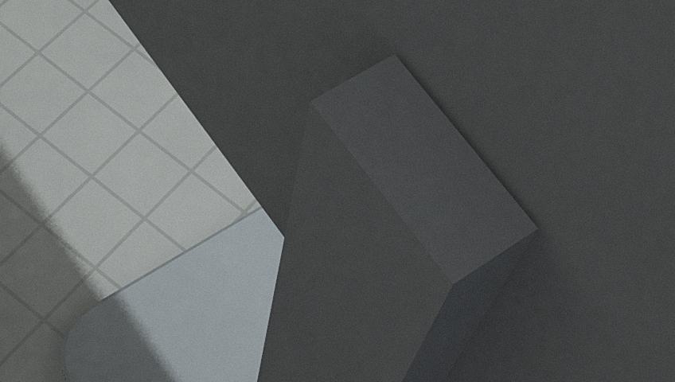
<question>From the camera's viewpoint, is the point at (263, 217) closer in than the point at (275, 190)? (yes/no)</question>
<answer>no</answer>
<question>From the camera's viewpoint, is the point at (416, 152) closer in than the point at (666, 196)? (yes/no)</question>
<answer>no</answer>
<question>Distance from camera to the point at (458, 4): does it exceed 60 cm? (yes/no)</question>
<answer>no</answer>
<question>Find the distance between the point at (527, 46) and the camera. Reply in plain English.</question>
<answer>I'd estimate 25 cm.</answer>
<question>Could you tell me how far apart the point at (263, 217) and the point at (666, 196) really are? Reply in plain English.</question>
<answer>Close to 35 cm.</answer>
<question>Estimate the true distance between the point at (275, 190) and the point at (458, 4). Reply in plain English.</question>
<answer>Around 18 cm, point to point.</answer>
